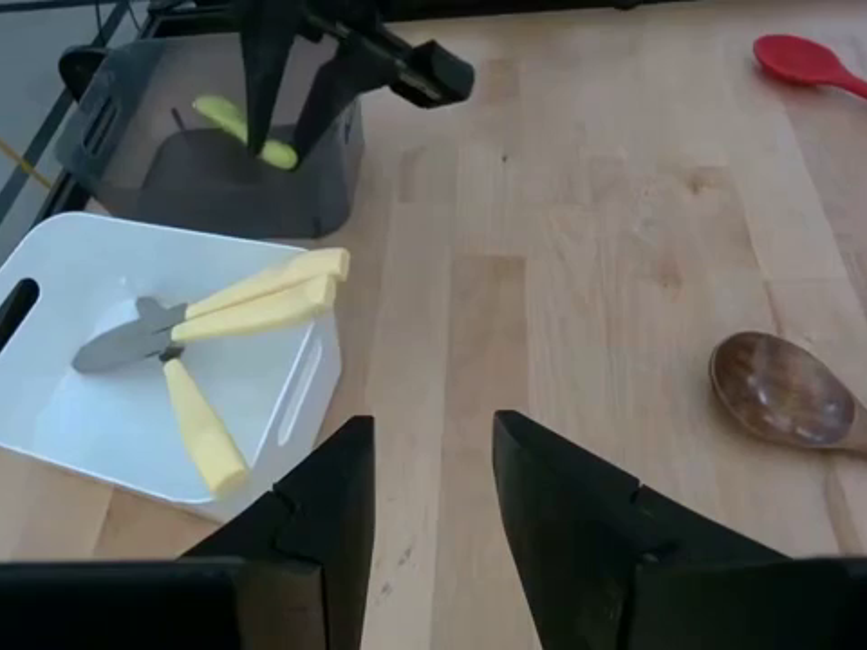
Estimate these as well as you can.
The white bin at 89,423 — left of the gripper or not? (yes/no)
Yes.

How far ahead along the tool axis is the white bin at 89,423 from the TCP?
8.8 inches.

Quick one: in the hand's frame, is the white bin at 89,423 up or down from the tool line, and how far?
Down by 4.8 inches.

